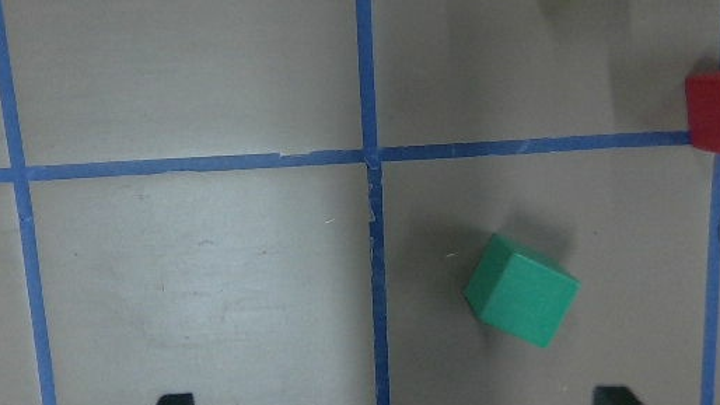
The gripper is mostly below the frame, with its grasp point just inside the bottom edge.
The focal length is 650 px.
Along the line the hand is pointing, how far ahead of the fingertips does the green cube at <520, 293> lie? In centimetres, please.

24.6

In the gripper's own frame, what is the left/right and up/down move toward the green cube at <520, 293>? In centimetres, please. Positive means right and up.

(10.0, -4.8)

